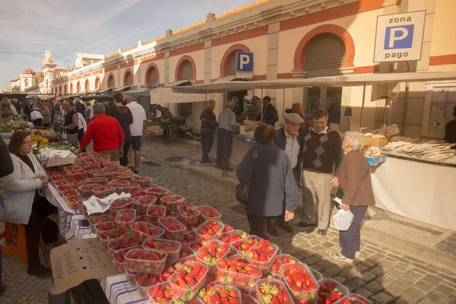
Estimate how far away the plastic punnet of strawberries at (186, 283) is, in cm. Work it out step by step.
Edges: (201, 262), (173, 299)
Actual size: about 31.8 cm
Size in the image = sqrt((201 - 173)^2 + (299 - 262)^2) = 46 px
Focal length: about 300 px
Distance from the camera = focal length * actual size / size in the image = 300 * 31.8 / 46 = 207.4 cm
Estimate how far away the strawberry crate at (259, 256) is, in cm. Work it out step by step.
Edges: (245, 252), (269, 270)
Actual size: about 23.7 cm
Size in the image = sqrt((269 - 245)^2 + (270 - 252)^2) = 30 px
Distance from the camera = focal length * actual size / size in the image = 300 * 23.7 / 30 = 237.0 cm
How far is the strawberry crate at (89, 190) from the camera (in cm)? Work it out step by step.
Edges: (77, 191), (101, 185)
Actual size: about 31.2 cm
Size in the image = sqrt((101 - 77)^2 + (191 - 185)^2) = 25 px
Distance from the camera = focal length * actual size / size in the image = 300 * 31.2 / 25 = 374.4 cm
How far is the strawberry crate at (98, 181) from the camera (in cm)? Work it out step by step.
Edges: (86, 180), (107, 180)
Actual size: about 31.3 cm
Size in the image = 107 - 86 = 21 px
Distance from the camera = focal length * actual size / size in the image = 300 * 31.3 / 21 = 447.1 cm
